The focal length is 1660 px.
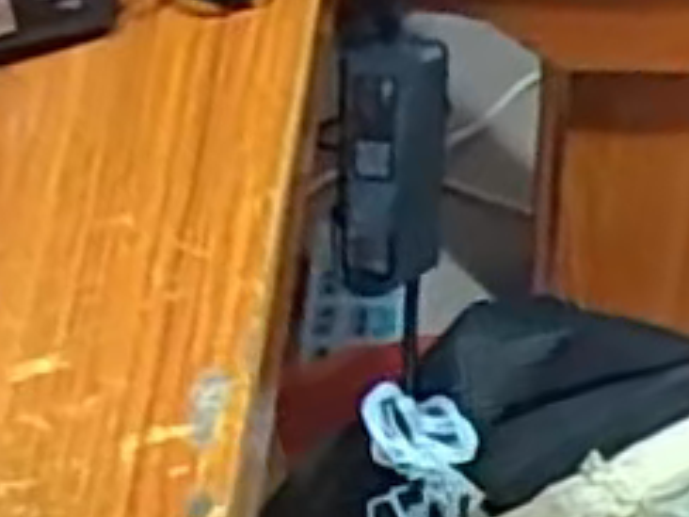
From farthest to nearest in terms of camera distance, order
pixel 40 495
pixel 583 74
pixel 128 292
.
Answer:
pixel 583 74, pixel 128 292, pixel 40 495

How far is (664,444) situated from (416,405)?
10.5 centimetres

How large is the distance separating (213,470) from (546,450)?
1.055 ft

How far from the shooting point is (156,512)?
341 millimetres

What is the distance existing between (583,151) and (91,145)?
11.54 inches

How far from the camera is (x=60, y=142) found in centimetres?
42.9

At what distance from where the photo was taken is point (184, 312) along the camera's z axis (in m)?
0.384

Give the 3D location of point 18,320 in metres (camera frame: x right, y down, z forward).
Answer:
(-0.075, 0.014, 0.385)

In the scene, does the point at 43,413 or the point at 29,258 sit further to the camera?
the point at 29,258

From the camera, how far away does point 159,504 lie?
1.127 ft

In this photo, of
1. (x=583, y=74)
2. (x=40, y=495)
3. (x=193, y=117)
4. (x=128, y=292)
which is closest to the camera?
(x=40, y=495)

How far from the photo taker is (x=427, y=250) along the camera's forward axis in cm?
52.7

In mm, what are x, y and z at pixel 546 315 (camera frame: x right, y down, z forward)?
(78, 22, 643)

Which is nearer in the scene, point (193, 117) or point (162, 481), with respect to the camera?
point (162, 481)

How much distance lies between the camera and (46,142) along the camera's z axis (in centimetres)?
42.8

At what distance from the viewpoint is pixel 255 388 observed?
36.4 centimetres

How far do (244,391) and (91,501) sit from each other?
4.2 centimetres

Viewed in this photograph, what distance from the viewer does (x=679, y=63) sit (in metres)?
0.623

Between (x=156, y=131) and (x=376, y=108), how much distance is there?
0.350 ft

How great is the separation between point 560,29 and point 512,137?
28.68 inches

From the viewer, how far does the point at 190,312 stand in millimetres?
384

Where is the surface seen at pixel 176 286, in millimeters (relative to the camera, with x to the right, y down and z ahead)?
(-39, 7, 390)

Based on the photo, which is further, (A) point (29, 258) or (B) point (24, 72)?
(B) point (24, 72)
